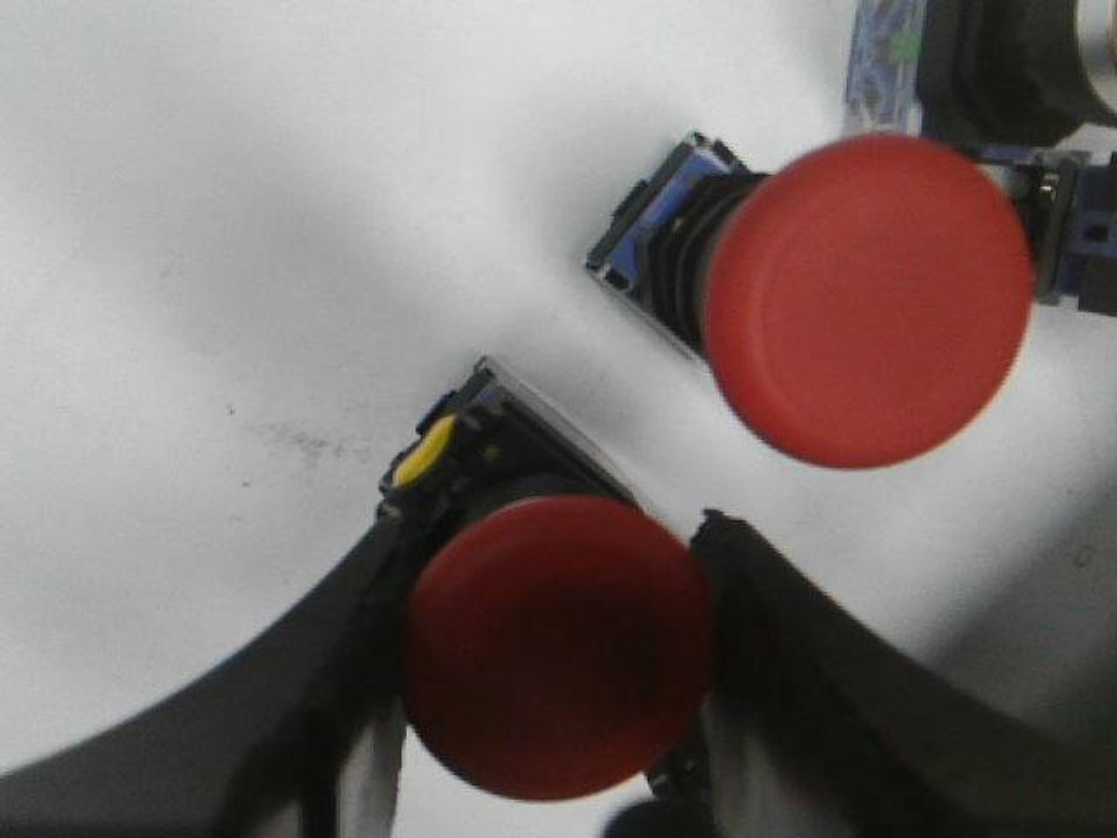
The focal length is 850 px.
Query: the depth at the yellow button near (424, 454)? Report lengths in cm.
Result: 13.6cm
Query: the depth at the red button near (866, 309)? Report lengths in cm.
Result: 9.5cm
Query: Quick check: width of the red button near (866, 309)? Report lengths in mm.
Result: 37mm
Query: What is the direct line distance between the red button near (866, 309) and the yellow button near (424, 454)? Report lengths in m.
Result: 0.071m
